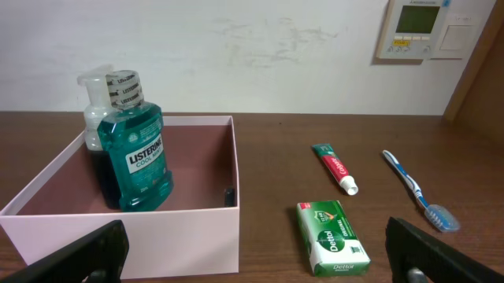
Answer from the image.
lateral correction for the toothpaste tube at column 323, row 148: right
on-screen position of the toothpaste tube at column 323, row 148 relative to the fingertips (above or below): above
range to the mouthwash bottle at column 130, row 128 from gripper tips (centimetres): 21
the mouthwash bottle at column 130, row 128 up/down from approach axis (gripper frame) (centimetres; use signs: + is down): 3
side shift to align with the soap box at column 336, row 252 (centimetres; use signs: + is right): 9
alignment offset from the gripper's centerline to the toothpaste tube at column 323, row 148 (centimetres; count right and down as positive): (13, 14)
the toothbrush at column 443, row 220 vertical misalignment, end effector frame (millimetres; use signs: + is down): 153
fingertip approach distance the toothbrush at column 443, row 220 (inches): 7
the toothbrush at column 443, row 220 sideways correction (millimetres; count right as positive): 244
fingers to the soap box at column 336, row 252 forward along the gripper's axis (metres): 0.11
